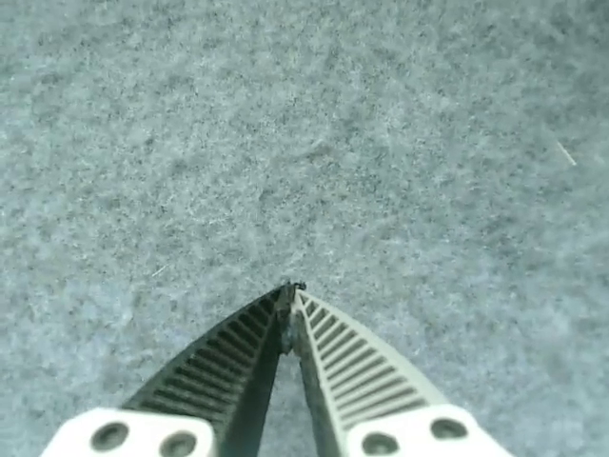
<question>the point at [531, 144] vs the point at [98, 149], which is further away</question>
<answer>point at [98, 149]</answer>
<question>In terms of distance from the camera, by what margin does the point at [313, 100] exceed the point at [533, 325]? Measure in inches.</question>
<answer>1</answer>
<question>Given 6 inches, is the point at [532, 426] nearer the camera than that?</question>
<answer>yes</answer>
